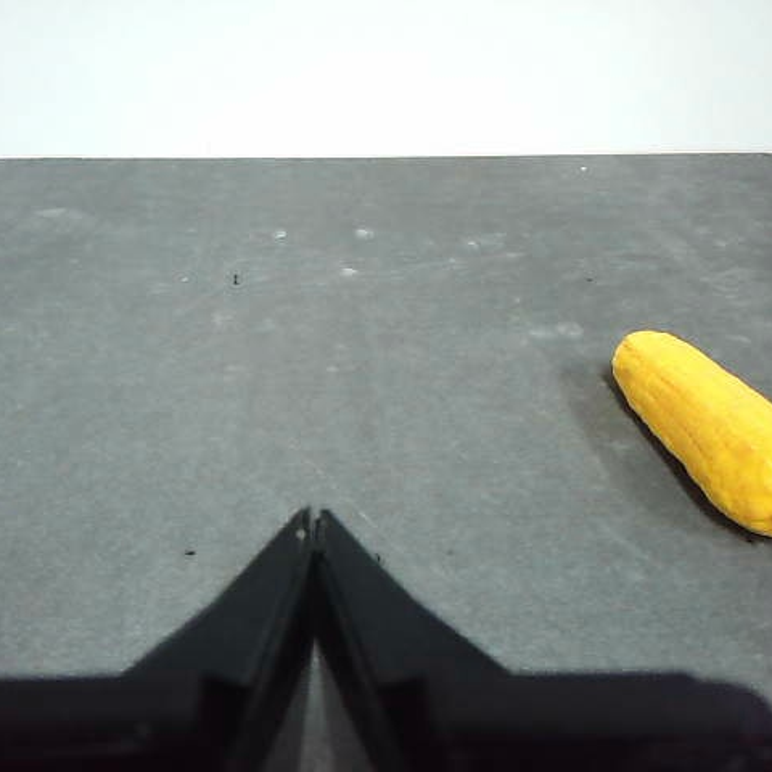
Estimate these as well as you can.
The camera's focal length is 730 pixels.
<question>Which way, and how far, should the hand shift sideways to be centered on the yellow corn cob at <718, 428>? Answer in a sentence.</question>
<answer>Laterally, the yellow corn cob at <718, 428> lies away from the gripper tips by 16.2 centimeters to the right.</answer>
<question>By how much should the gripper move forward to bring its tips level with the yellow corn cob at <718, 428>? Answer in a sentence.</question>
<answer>Looking down the gripper's axis, the fingertips are behind the yellow corn cob at <718, 428> by 15.4 centimeters.</answer>
